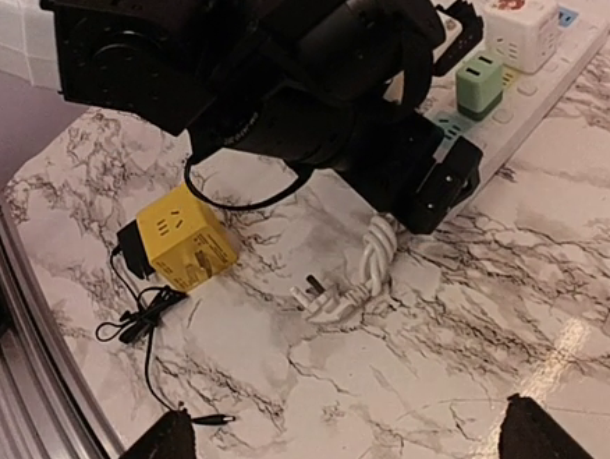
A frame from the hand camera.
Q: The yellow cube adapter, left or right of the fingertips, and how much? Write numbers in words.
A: Left by five inches
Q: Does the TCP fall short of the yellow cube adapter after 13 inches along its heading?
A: Nope
